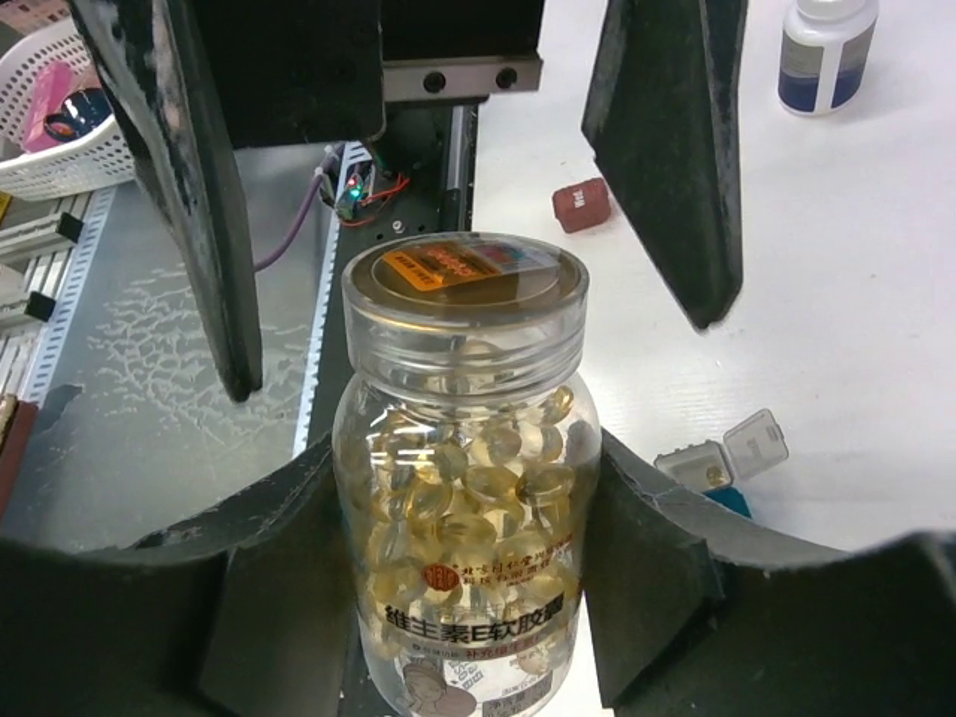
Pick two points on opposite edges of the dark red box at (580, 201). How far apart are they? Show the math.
Real span: about 3.3 cm
Opposite edges: (575, 183), (589, 227)
Span in pixels = sqrt((589 - 575)^2 + (227 - 183)^2) = 46 px
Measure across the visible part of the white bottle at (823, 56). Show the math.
Real span: about 5.0 cm
Opposite edges: (780, 52), (864, 60)
Span in pixels = sqrt((864 - 780)^2 + (60 - 52)^2) = 84 px
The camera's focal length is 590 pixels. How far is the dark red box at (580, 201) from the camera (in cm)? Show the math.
Depth = focal length * real span / span in pixels = 590 * 3.3 / 46 = 42.3 cm
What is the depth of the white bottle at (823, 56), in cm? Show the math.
Depth = focal length * real span / span in pixels = 590 * 5.0 / 84 = 35.1 cm
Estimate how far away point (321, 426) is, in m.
0.454
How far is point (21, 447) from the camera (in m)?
0.580
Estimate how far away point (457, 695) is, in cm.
9.8
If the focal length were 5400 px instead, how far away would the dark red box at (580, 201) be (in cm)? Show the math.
Depth = focal length * real span / span in pixels = 5400 * 3.3 / 46 = 387.4 cm
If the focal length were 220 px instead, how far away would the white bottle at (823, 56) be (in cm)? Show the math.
Depth = focal length * real span / span in pixels = 220 * 5.0 / 84 = 13.1 cm
